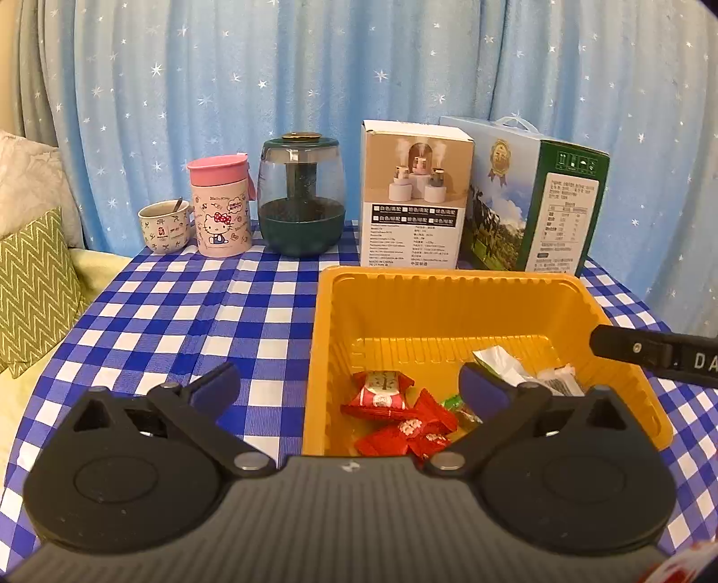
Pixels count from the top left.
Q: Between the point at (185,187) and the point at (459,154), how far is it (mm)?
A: around 706 millimetres
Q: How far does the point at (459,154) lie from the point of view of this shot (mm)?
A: around 368 millimetres
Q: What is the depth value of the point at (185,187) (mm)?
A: around 781 millimetres
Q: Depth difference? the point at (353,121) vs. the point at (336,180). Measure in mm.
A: around 201 millimetres
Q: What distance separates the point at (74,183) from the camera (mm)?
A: around 805 millimetres
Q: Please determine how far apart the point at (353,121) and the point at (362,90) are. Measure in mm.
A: around 73 millimetres
